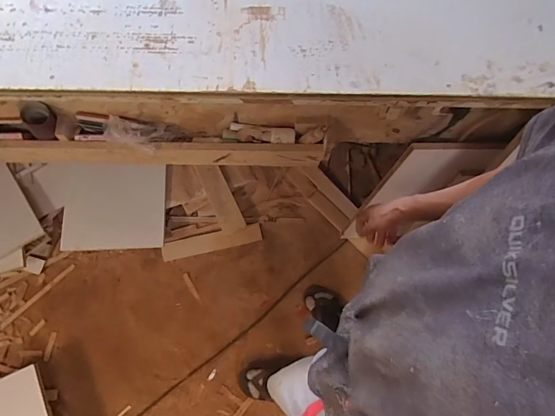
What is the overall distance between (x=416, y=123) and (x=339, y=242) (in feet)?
1.936

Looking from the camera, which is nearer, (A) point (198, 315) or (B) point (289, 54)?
(B) point (289, 54)

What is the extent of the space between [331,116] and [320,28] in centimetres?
19.1

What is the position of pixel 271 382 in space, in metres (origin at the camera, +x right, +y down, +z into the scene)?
(-0.012, 0.370, 0.776)

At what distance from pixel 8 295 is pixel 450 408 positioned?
4.703 ft

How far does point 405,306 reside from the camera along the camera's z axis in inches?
12.96

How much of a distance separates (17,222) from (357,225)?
1.135m

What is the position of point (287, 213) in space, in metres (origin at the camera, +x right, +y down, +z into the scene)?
(0.035, 0.020, 1.355)

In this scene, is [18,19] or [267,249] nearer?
[18,19]

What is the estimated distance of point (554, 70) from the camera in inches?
26.03

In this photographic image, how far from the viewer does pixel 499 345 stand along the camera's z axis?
207 mm

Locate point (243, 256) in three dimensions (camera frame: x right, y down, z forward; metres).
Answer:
(-0.124, 0.174, 1.323)

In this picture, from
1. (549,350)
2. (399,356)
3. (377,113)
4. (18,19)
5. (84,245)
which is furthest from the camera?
(84,245)

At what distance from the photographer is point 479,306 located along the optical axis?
23.9cm

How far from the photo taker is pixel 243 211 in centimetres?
133.5

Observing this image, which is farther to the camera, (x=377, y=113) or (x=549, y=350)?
(x=377, y=113)

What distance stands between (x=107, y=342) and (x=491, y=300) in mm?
1253

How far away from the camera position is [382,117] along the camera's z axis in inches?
31.77

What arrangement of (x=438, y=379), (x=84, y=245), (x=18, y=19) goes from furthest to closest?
1. (x=84, y=245)
2. (x=18, y=19)
3. (x=438, y=379)

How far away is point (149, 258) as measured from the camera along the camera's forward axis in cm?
129.7

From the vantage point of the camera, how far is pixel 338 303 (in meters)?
1.265

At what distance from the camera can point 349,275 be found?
1.302 m

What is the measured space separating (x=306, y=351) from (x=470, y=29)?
3.240 ft
